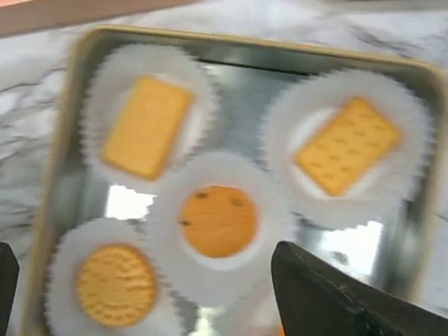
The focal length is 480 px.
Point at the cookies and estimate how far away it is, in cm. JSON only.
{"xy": [220, 220], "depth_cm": 26.9}
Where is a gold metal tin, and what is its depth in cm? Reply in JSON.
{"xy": [249, 50], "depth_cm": 24.5}
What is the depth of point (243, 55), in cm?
25.4
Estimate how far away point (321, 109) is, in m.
0.261
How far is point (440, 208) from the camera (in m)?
0.251
